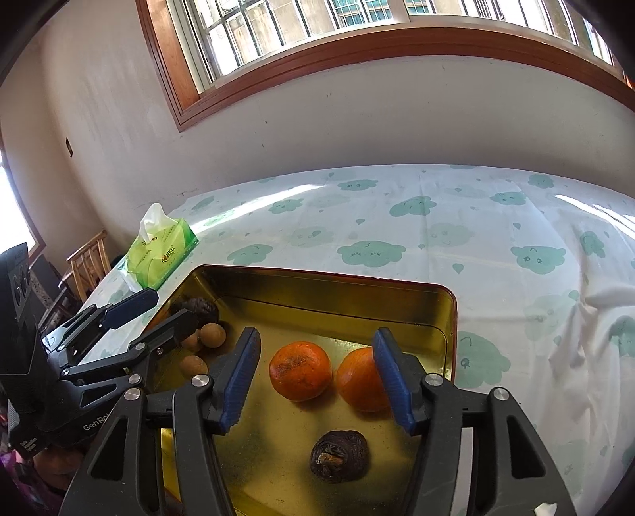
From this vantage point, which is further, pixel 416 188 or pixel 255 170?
pixel 255 170

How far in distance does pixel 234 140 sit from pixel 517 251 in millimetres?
742

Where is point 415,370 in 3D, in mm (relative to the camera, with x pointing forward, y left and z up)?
(82, -37, -38)

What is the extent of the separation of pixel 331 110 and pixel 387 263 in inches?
17.45

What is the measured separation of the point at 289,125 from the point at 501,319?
2.009 feet

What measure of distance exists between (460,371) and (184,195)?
3.622ft

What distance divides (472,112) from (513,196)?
24.0 cm

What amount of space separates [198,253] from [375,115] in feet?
1.51

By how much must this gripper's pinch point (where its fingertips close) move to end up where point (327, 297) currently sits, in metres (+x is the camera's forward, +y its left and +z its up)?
(0.062, -0.007, 0.015)

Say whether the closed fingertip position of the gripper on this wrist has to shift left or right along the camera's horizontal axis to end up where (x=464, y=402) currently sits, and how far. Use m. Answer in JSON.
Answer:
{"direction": "right", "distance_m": 0.051}

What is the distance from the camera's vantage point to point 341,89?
436 mm

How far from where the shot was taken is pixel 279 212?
0.39m

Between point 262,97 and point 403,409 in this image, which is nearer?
point 403,409

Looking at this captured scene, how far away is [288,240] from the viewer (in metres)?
0.32

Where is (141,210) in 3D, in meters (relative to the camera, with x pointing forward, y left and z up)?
(1.185, 1.078, 0.364)

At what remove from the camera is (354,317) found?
19.7 cm

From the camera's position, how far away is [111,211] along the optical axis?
1436 mm

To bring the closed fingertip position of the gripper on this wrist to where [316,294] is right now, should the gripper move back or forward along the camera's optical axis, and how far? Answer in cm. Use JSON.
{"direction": "forward", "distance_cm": 6.4}

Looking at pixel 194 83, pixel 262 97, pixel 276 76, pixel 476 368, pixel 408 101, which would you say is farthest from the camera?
pixel 194 83

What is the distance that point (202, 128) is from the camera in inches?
25.25

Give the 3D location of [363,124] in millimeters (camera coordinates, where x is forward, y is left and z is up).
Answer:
(479, -107, 333)

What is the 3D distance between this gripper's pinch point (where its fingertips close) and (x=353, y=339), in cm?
6.3

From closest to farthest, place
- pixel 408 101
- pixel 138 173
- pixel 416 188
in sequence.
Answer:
pixel 416 188
pixel 408 101
pixel 138 173

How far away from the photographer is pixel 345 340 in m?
0.18

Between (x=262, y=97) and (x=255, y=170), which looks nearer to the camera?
(x=262, y=97)

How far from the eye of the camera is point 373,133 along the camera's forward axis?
485mm

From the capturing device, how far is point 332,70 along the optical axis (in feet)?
1.34
